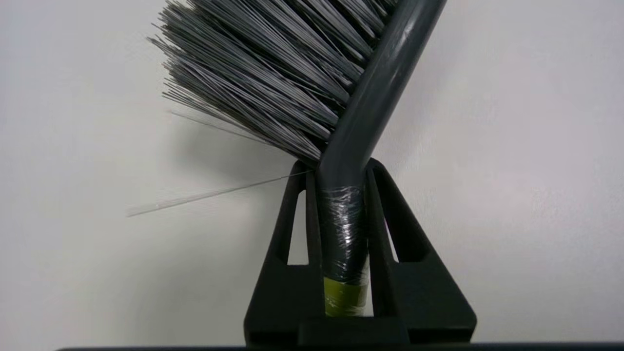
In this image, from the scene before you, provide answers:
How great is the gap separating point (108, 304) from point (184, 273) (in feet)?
0.14

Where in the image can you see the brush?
(292,73)

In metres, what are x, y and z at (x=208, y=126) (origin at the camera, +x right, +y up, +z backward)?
(-0.062, 0.030, -0.178)

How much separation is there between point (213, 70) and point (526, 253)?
0.501 ft

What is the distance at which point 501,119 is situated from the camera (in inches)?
6.13

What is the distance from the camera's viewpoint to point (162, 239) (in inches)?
6.58

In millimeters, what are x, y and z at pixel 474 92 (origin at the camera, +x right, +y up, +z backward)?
(81, 45, -161)

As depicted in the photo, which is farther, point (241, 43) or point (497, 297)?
point (497, 297)

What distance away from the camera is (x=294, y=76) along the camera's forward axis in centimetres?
11.0

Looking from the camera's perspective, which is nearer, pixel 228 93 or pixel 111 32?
pixel 228 93

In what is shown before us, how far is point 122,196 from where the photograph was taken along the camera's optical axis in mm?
176

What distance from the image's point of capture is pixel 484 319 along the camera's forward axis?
138 mm

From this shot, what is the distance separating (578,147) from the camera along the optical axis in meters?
0.15

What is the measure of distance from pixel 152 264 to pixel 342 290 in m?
0.11

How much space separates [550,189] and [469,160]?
0.04 m

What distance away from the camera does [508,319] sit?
0.14 m

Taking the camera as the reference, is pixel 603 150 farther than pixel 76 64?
No

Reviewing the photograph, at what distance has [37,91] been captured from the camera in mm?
202
